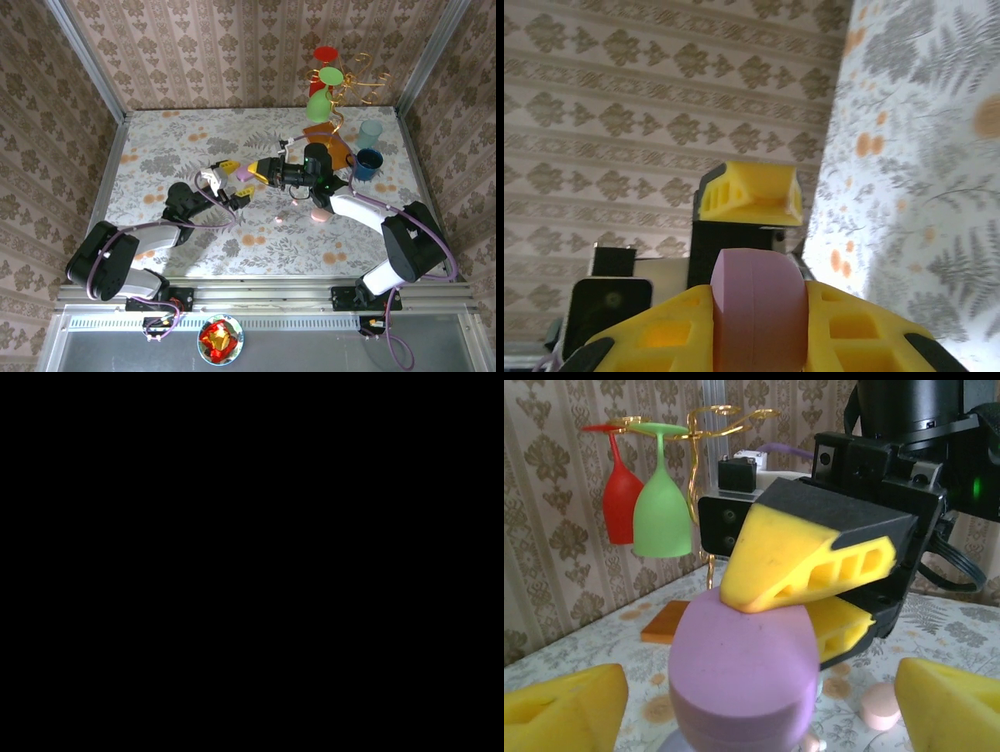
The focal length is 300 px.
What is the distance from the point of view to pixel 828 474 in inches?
5.92

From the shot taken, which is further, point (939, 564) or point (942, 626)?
point (939, 564)

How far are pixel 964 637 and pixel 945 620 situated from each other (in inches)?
2.07

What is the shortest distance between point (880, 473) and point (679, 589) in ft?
2.05

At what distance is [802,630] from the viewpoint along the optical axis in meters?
0.09

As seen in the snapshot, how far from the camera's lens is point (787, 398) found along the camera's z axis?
2.276 ft

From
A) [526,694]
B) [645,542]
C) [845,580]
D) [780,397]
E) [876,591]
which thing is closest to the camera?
[526,694]

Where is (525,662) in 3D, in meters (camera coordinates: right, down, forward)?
(-0.355, 0.149, 0.462)

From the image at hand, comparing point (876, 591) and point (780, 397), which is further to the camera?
point (780, 397)

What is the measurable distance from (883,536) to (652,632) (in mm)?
468

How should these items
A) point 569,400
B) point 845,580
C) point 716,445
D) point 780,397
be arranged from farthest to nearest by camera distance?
point 716,445, point 780,397, point 569,400, point 845,580

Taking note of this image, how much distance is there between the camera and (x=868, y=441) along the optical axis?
0.439 ft

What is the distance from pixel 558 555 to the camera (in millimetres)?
513

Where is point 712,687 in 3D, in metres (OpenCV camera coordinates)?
(-0.011, 0.030, 0.074)

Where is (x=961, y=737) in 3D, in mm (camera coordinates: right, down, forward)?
(47, 39, 68)

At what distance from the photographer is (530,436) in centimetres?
45.4

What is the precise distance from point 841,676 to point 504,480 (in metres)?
0.56

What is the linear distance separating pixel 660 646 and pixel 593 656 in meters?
0.10

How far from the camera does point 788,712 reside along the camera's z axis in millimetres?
71

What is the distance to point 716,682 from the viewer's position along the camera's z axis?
75 millimetres

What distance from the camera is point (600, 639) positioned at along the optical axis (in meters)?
0.52

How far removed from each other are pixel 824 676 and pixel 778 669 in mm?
368
